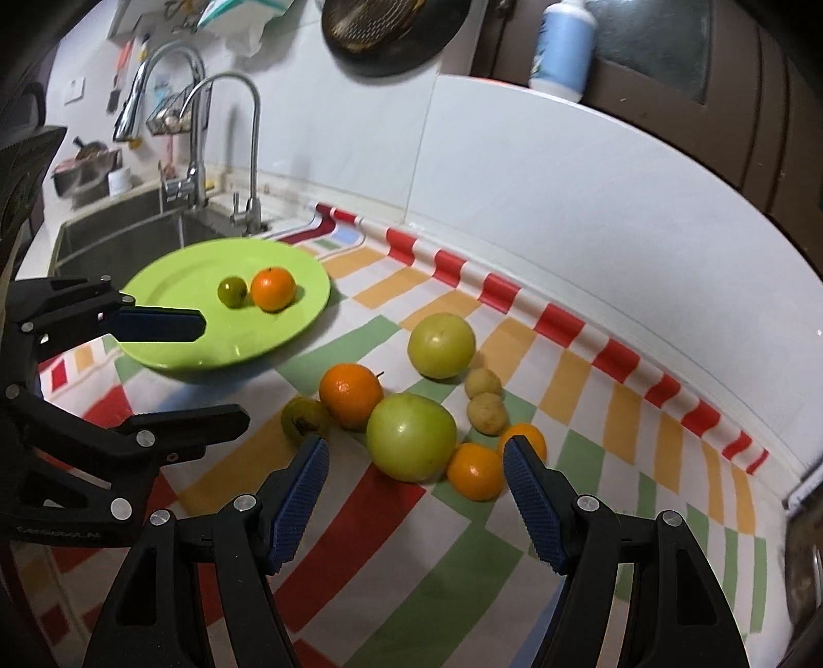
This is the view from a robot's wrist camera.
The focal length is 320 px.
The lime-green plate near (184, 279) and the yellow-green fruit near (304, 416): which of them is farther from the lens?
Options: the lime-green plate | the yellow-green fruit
the lime-green plate
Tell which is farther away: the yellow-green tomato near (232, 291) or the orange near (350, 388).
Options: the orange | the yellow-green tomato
the yellow-green tomato
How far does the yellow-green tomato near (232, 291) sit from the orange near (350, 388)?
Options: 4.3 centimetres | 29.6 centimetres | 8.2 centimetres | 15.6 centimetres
15.6 centimetres
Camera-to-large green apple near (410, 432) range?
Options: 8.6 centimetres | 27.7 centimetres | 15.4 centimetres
15.4 centimetres
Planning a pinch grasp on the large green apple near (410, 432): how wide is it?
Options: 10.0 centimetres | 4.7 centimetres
4.7 centimetres
